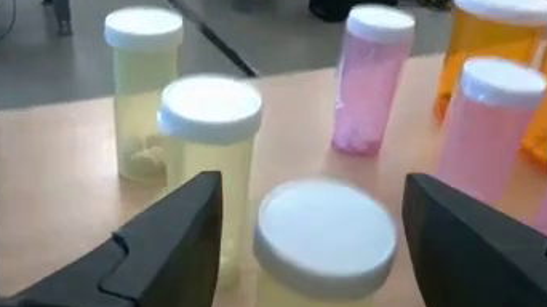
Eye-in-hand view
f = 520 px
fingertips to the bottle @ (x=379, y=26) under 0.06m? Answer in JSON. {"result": false}
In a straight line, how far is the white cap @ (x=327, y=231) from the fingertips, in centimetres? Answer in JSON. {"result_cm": 1.1}
